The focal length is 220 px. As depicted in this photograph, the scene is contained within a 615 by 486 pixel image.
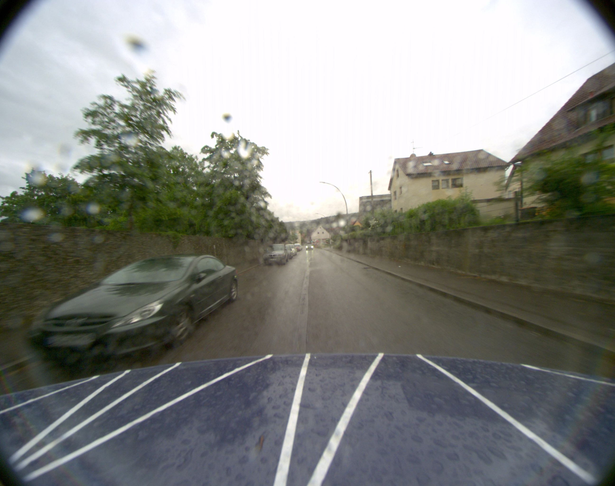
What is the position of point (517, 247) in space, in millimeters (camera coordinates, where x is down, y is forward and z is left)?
(67, 5983, -5793)

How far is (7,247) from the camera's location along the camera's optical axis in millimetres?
4509

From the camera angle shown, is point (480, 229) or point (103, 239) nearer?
point (103, 239)

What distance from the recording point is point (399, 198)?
98.2 feet

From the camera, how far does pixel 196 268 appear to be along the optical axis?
4.54 metres

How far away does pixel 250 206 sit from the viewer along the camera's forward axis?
816 inches

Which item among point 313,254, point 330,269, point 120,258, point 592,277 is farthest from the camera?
point 313,254

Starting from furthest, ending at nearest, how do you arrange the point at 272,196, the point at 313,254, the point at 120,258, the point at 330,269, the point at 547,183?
the point at 313,254 > the point at 272,196 > the point at 330,269 > the point at 120,258 > the point at 547,183

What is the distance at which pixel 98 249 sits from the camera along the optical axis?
6.45m

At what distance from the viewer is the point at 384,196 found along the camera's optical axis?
44.9 m

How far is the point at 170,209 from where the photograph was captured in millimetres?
8826

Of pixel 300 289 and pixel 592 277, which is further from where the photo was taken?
pixel 300 289

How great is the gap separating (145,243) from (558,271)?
12544mm

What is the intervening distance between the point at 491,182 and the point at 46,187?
57.3 meters

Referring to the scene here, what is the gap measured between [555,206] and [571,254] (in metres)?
1.43

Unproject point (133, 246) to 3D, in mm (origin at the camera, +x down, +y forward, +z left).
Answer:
(43, 7736, 6288)

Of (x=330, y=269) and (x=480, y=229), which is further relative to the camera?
(x=330, y=269)

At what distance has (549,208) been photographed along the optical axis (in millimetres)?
5661

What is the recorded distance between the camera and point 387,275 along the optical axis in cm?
1041

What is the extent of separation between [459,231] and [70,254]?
12532mm

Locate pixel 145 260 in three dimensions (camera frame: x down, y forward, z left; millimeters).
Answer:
(593, 8242, 6225)

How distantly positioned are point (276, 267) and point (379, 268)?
7088mm

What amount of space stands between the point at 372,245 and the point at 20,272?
1949 centimetres
